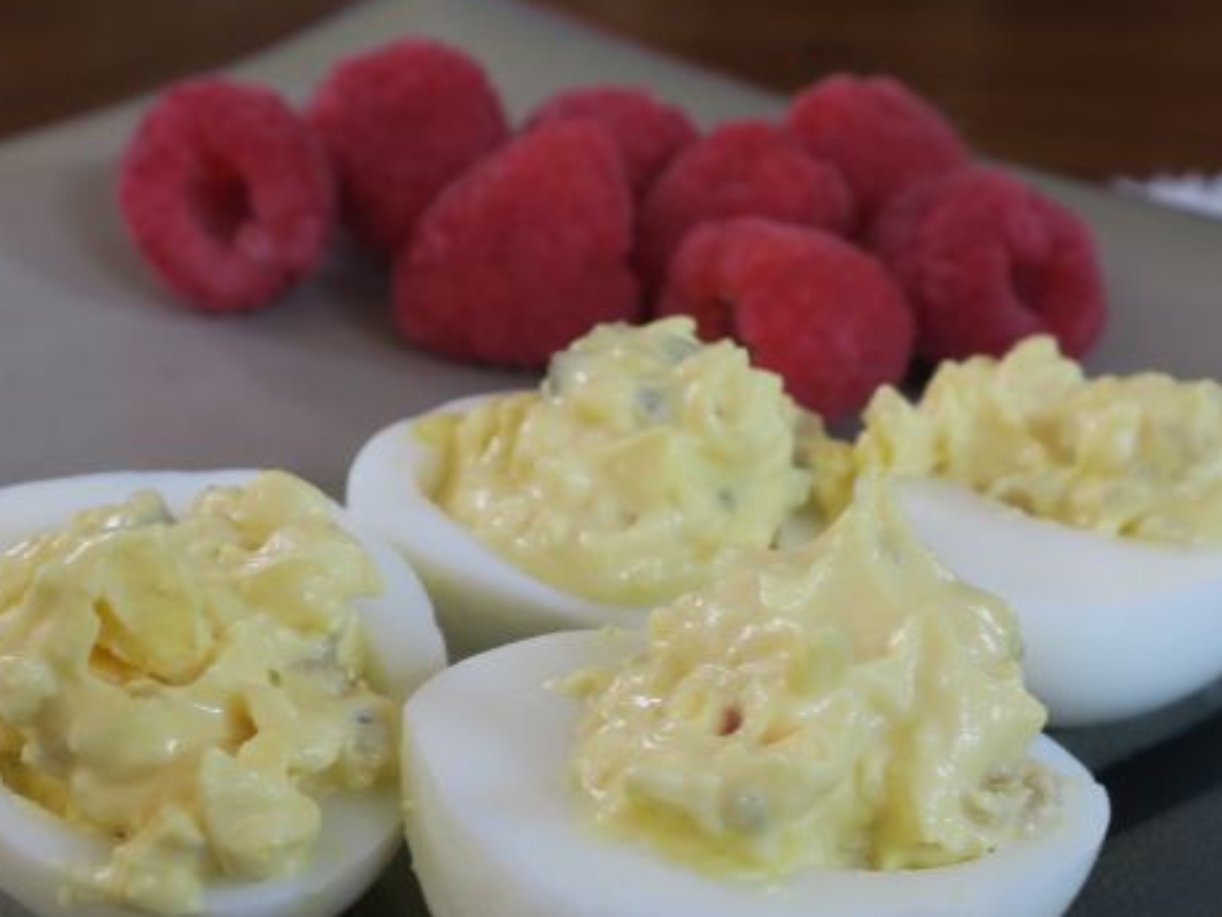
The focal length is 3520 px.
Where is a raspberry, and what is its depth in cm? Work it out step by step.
Position in the image: (795, 306)
Edge pixels: (681, 248), (907, 365)
Apparent size = sqrt((907 - 681)^2 + (365 - 248)^2) = 254 px
Physical size ≈ 2.6 cm
Depth = focal length * physical size / apparent size = 3520 * 2.6 / 254 = 36.0 cm
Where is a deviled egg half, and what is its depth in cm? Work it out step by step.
Position in the image: (753, 804)
Edge pixels: (413, 857), (1082, 766)
Apparent size = sqrt((1082 - 413)^2 + (857 - 766)^2) = 675 px
Physical size ≈ 5.0 cm
Depth = focal length * physical size / apparent size = 3520 * 5.0 / 675 = 26.1 cm
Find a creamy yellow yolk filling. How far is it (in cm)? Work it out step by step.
Position in the image: (816, 713)
Edge pixels: (577, 750), (1024, 687)
Apparent size = sqrt((1024 - 577)^2 + (750 - 687)^2) = 451 px
Physical size ≈ 3.3 cm
Depth = focal length * physical size / apparent size = 3520 * 3.3 / 451 = 25.8 cm
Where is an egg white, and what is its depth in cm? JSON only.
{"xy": [678, 915], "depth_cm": 25.4}
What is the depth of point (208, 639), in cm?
26.6
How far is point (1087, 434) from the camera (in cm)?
30.9
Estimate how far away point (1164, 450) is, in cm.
30.9
